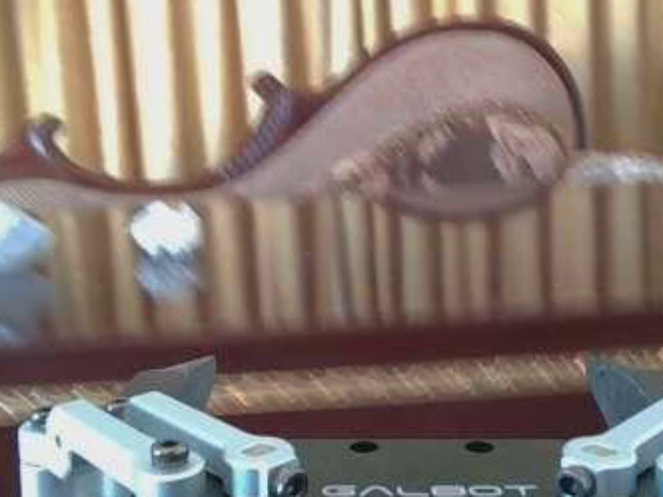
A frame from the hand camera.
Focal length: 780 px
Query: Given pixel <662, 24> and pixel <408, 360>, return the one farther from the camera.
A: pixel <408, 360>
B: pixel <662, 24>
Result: B
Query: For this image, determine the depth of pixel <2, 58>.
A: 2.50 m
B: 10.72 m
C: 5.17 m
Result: A
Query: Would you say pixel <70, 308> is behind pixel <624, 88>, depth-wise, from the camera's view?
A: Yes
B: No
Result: B
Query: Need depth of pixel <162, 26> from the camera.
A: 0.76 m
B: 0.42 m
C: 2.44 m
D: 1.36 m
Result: C
